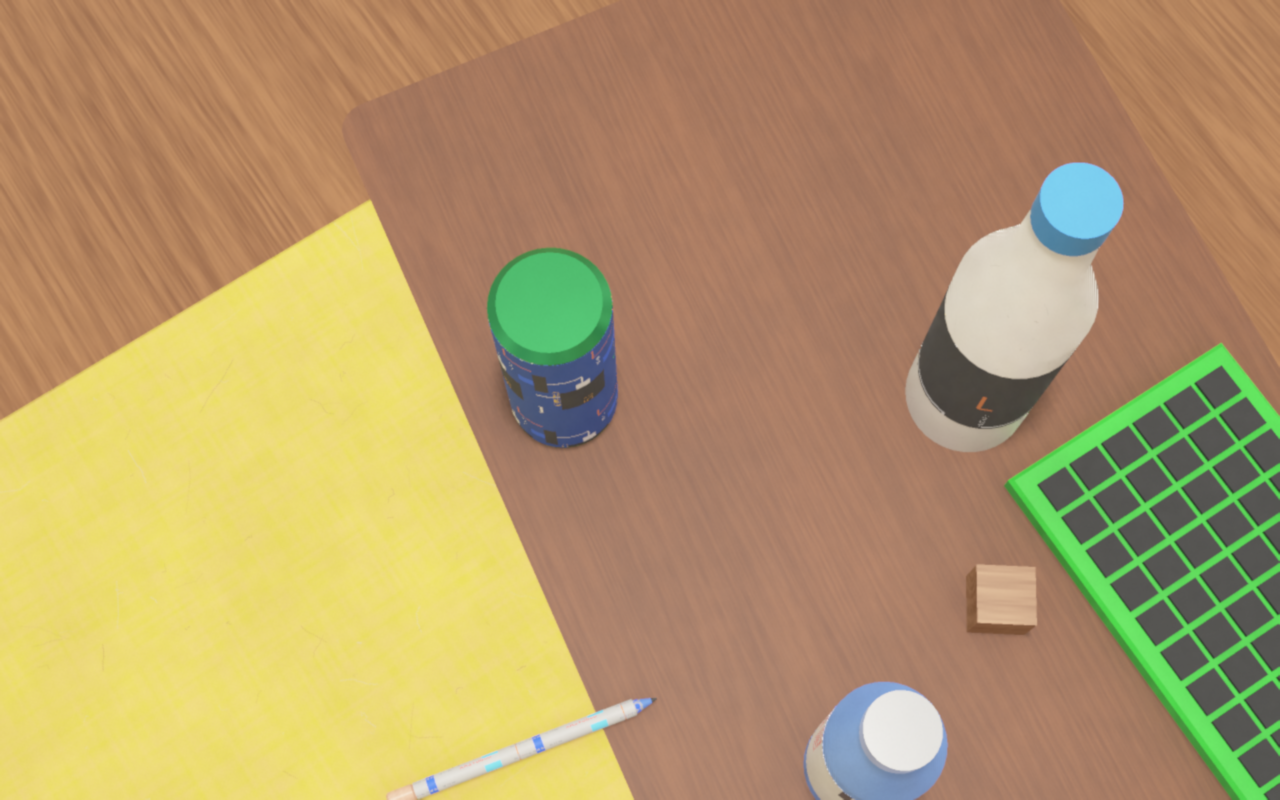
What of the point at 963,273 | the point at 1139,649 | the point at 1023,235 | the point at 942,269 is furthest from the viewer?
the point at 942,269

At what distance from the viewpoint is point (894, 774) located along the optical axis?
0.643 metres

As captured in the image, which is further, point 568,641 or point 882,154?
point 882,154

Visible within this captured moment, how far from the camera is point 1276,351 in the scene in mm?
1468

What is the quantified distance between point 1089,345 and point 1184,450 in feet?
0.235

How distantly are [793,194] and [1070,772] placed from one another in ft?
1.035

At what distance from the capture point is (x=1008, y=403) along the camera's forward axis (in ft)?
2.424

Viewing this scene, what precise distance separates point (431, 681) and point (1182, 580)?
0.356 meters

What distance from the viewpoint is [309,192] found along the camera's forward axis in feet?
4.985

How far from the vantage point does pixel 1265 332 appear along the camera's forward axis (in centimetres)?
147.4

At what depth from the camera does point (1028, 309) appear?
2.162 feet

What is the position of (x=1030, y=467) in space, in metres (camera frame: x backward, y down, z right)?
(-0.799, 0.032, 0.188)

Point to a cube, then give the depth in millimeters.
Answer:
(1001, 599), 765 millimeters

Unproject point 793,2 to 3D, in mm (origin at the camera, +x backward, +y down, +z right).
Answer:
(-891, -213, 82)

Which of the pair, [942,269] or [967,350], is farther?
[942,269]

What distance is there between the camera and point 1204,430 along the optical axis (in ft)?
2.624

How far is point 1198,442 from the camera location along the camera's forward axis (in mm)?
798

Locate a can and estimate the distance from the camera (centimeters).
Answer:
[555,345], 69.1 centimeters

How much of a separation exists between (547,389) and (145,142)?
37.07 inches
